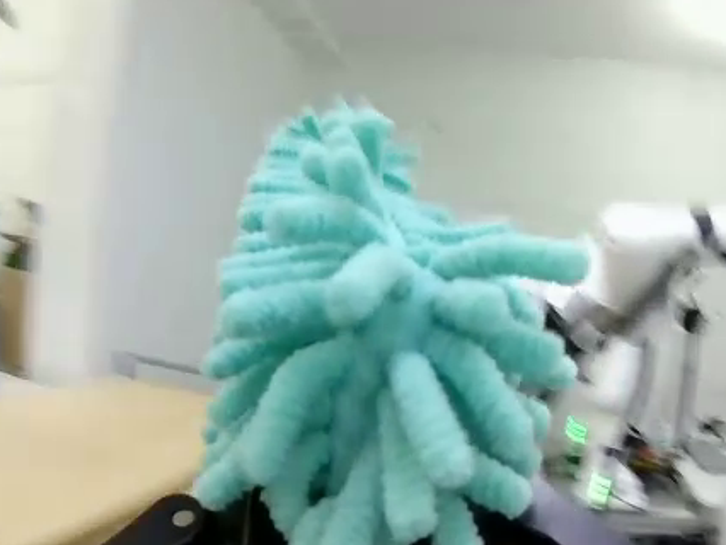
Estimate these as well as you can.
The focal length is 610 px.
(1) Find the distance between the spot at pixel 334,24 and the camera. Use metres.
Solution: 2.98 m.
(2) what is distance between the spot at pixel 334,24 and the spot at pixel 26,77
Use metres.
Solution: 1.62 m.
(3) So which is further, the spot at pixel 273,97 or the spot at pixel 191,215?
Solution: The spot at pixel 273,97.
